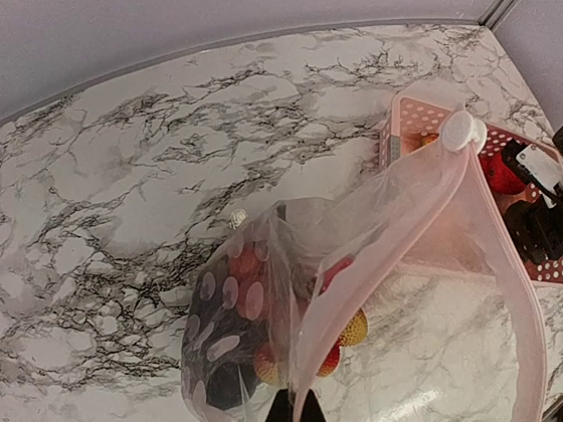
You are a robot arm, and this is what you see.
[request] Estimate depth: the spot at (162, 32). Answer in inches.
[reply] The camera is 17.0 inches from the spot at (162, 32).
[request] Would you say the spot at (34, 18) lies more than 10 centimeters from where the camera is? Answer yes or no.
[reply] yes
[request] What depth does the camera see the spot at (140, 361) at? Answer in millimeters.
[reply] Its depth is about 333 millimeters.
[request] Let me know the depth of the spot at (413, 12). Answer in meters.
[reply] Maybe 0.541 meters.
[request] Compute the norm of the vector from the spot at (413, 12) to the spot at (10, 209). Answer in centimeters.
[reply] They're about 74.7 centimeters apart.
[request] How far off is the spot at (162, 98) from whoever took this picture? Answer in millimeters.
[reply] About 434 millimeters.
